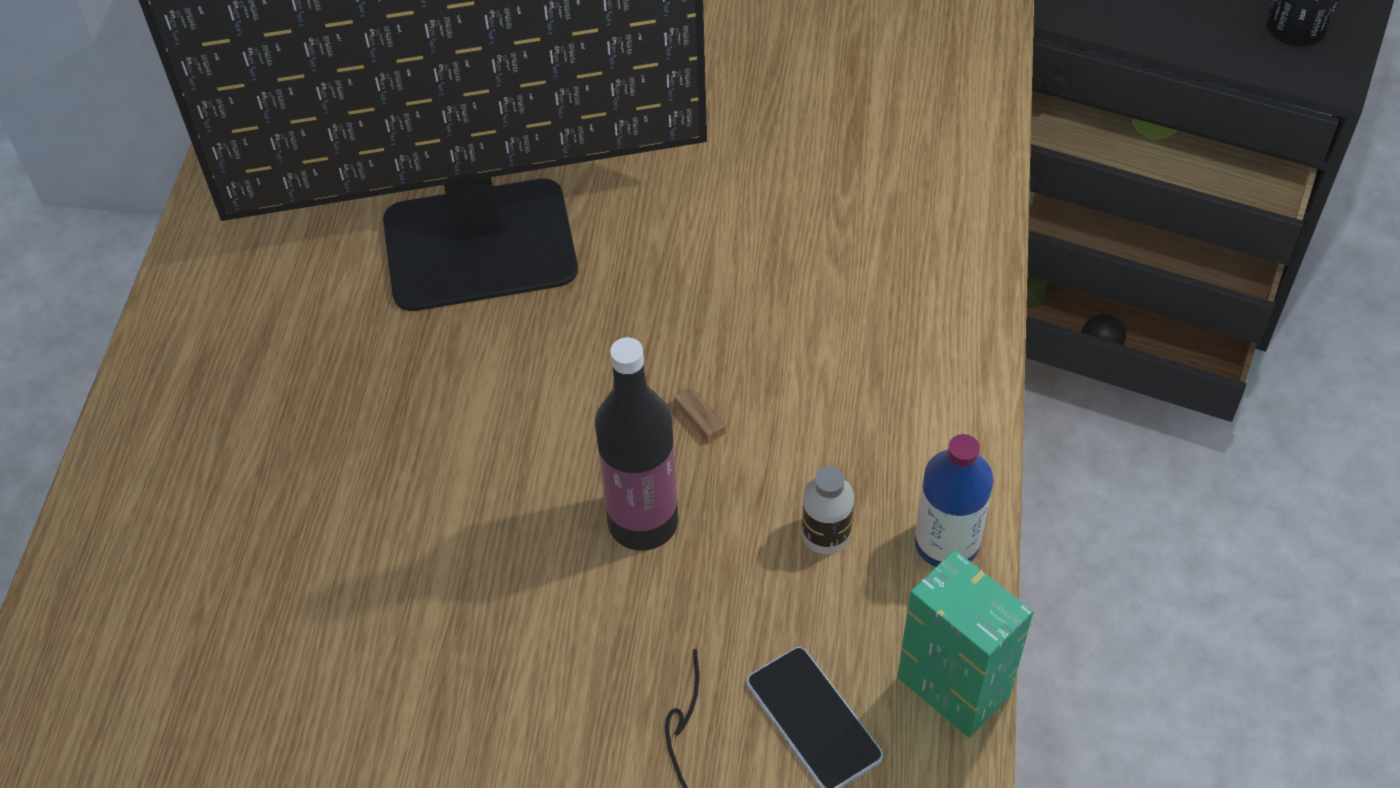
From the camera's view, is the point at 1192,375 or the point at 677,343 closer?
the point at 677,343

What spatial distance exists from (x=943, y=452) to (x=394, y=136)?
0.695m

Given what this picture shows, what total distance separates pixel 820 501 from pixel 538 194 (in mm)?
594

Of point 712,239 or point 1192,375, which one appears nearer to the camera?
point 712,239

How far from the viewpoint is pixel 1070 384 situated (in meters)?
2.737

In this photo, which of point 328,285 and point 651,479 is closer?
point 651,479

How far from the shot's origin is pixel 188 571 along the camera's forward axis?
183.2cm

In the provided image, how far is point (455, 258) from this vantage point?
2.062 m

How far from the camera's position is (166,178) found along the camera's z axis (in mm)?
2977

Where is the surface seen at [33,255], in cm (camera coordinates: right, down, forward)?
(-113.0, -23.5, 294.3)

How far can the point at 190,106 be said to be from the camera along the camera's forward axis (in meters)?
1.816

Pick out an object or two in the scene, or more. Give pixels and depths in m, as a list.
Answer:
- monitor (431, 117): 1.896 m
- box (962, 642): 1.581 m

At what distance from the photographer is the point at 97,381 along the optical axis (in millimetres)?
1981

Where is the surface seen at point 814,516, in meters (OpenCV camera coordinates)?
(0.117, 0.125, 1.774)

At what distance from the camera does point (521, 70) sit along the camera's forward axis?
6.127 ft

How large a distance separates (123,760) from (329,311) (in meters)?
0.576

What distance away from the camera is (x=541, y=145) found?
77.34 inches

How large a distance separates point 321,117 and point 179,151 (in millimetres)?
1266
